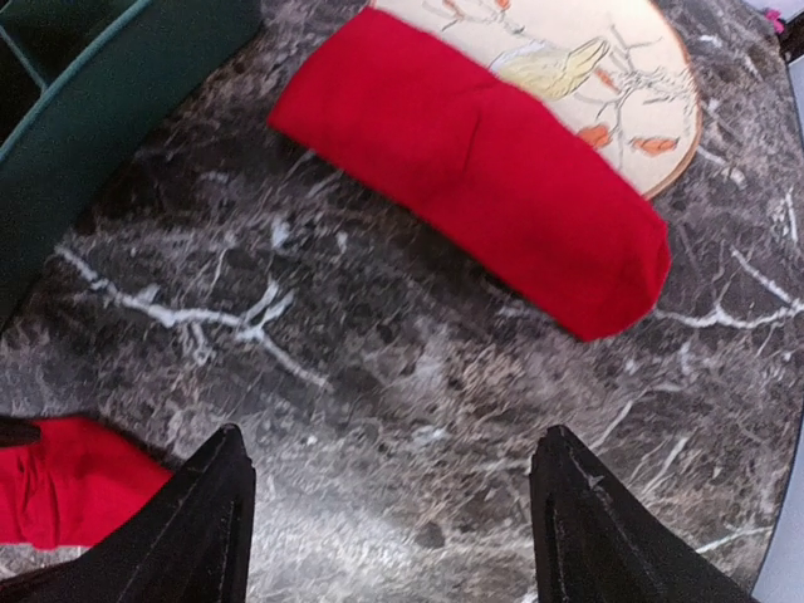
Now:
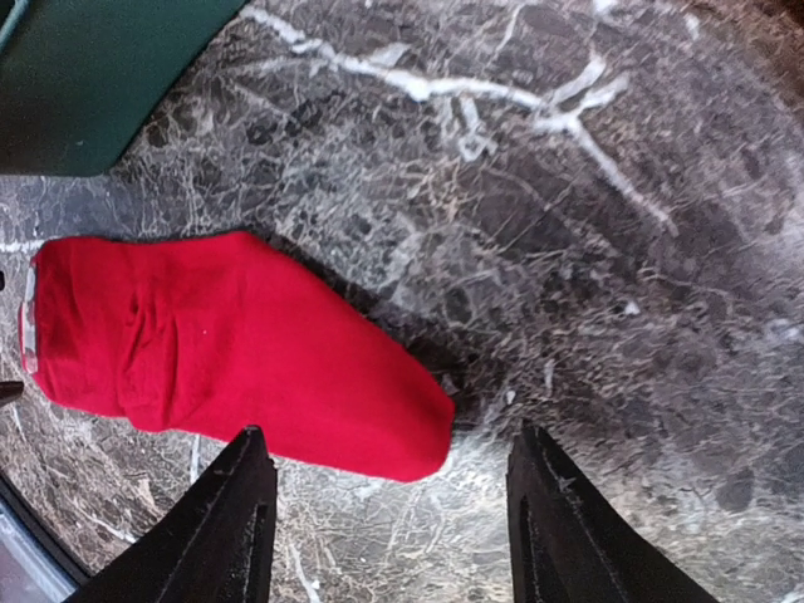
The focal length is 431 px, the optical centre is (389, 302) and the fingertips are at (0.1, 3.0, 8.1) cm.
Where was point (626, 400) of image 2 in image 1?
[323, 492]
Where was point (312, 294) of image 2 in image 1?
[128, 453]
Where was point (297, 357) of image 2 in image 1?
[128, 490]
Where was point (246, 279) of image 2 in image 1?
[89, 445]
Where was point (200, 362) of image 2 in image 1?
[71, 500]
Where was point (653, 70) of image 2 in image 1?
[311, 284]
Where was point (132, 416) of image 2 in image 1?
[33, 541]
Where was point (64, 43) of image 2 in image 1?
out of view
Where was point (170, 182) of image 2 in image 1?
[27, 377]
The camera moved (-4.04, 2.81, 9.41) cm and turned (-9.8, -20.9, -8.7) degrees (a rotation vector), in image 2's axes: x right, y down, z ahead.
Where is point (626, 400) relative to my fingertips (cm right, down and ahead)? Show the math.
In image 1: (323, 492)
Lens distortion: too large to triangulate
Depth ≈ 11.4 cm
Right of the camera ≈ 7.1 cm
Down from the camera ≈ 2.9 cm
Offset = (right, down, depth) − fingertips = (7.1, 2.9, 11.4) − (0.1, 3.0, 8.1) = (7.0, -0.1, 3.3) cm
Is that point where the fingertips would close? no
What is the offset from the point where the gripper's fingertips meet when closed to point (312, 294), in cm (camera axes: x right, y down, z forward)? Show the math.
In image 1: (128, 453)
Lens distortion: too large to triangulate
Depth ≈ 13.4 cm
Right of the camera = (x − centre x) × depth ÷ focal length = (312 − 389) × 13.4 ÷ 431 = -2.4 cm
Down from the camera = (y − centre y) × depth ÷ focal length = (294 − 302) × 13.4 ÷ 431 = -0.2 cm
Offset = (right, down, depth) − fingertips = (-2.4, -0.2, 13.4) − (0.1, 3.0, 8.1) = (-2.5, -3.2, 5.3) cm
Is that point where the fingertips would close? no
